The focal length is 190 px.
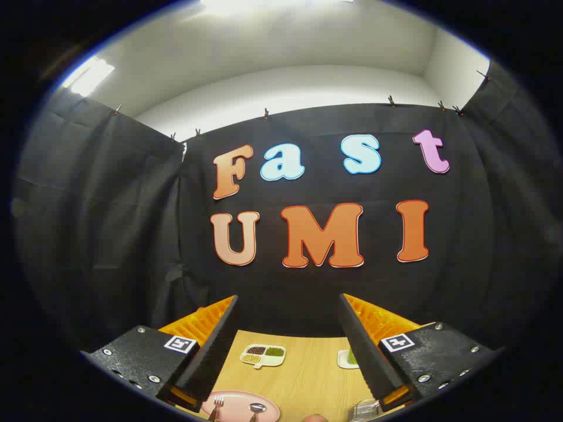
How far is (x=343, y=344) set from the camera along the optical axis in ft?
1.772

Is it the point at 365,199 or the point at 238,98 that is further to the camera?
the point at 238,98

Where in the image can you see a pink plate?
[236, 400]

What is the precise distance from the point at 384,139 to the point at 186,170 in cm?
113.1

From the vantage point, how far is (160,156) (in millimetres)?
1001

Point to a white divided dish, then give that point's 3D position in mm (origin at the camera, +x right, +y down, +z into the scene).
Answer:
(263, 354), at (-73, 580, 491)

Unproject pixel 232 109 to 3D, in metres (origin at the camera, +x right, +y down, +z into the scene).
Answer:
(-0.345, -0.809, 1.127)

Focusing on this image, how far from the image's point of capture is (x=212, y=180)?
1014mm

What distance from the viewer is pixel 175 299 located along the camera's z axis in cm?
86.8

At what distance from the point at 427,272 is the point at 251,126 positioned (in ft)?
3.979

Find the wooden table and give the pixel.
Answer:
(309, 375)

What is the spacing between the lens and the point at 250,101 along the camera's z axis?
1.097 meters

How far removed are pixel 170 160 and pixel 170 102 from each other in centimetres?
110.9

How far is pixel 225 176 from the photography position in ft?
3.212

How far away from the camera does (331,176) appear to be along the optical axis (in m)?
0.792

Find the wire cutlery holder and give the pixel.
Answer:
(365, 409)

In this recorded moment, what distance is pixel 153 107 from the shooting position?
1551 mm

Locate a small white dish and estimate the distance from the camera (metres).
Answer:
(343, 358), 0.431 metres

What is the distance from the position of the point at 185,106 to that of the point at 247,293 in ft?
5.776

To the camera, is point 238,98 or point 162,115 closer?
point 238,98

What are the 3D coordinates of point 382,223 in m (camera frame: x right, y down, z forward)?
(0.404, 0.055, 0.693)

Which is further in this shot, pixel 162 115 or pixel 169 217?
pixel 162 115
